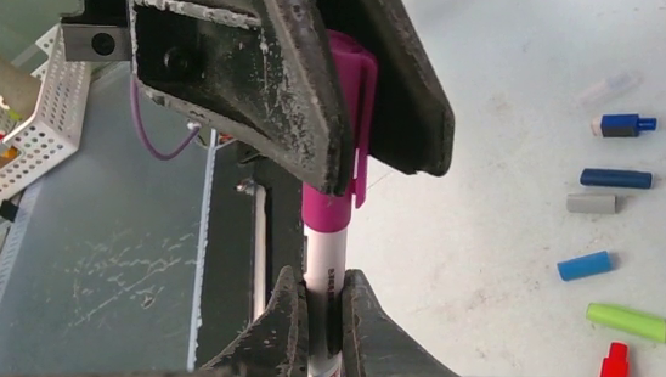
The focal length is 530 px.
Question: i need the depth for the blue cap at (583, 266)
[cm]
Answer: 32.3 centimeters

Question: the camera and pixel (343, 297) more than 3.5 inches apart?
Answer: yes

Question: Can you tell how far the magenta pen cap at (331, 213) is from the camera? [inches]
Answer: 4.4 inches

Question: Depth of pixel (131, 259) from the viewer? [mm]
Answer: 573 millimeters

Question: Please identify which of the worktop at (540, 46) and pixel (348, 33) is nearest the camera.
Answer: pixel (348, 33)

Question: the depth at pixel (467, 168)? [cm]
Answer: 42.2 centimeters

